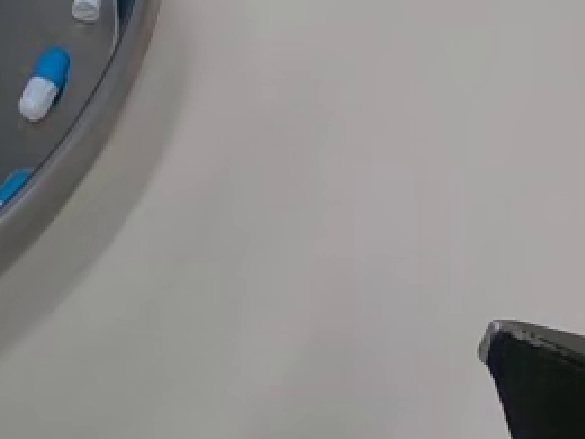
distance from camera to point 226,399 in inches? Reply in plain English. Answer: Looks like 7.6 inches.
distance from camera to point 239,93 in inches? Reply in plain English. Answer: Looks like 9.3 inches.
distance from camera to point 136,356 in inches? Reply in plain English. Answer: Looks like 7.6 inches.
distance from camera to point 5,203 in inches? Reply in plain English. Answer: Looks like 6.9 inches.
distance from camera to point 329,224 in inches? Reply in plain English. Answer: Looks like 8.8 inches.
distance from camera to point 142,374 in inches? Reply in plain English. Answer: Looks like 7.5 inches.
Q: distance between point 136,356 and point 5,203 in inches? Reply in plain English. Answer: They're about 1.8 inches apart.
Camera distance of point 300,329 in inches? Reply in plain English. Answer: I'd estimate 8.2 inches.
